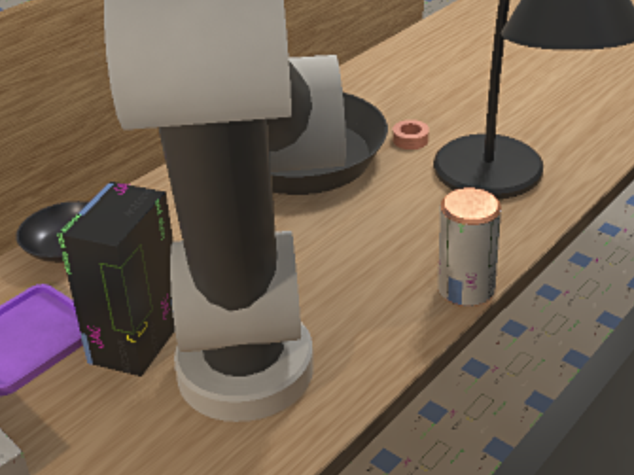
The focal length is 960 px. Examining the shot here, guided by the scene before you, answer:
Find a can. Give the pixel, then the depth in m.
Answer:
(468,246), 1.034 m

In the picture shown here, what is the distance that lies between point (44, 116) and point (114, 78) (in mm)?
931

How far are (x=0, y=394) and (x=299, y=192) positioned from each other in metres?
0.45

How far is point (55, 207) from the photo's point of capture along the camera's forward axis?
48.61 inches

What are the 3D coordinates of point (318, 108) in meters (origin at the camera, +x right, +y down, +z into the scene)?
(0.002, -0.116, 0.858)

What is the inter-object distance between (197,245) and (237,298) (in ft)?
0.28

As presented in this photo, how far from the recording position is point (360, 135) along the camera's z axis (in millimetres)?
1387

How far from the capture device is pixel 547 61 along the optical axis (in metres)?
1.56

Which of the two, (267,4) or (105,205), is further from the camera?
(105,205)

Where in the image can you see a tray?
(16, 339)

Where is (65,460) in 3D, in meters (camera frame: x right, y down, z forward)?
(-0.236, 0.208, 0.946)

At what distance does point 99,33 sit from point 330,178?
0.51 metres

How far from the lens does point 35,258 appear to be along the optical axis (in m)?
1.20

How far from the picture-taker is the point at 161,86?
2.066 feet

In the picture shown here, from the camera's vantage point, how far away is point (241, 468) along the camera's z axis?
3.040 ft

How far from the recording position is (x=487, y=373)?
2.13 m

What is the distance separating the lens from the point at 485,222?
1.02 meters
